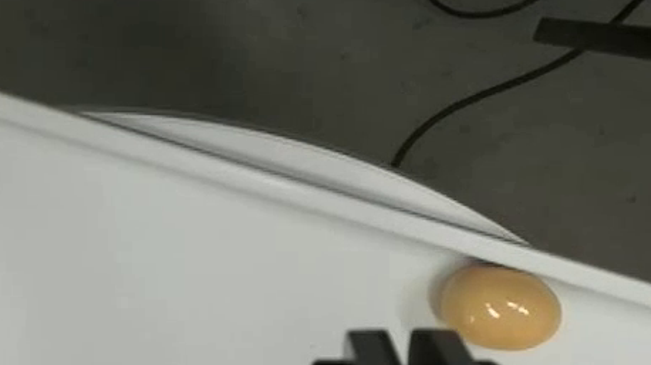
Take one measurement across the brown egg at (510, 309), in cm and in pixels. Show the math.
Real size ≈ 6.4 cm
Endpoints: (440, 298), (560, 318)
Apparent size = √((560 - 440)² + (318 - 298)²) = 122 px
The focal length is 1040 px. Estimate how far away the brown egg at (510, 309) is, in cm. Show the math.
Depth = focal length × real size / apparent size = 1040 × 6.4 / 122 = 54.6 cm
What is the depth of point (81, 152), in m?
0.559
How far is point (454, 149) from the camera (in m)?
1.402
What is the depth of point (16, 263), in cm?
58.0
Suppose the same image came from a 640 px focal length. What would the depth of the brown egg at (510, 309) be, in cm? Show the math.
Depth = focal length × real size / apparent size = 640 × 6.4 / 122 = 33.6 cm
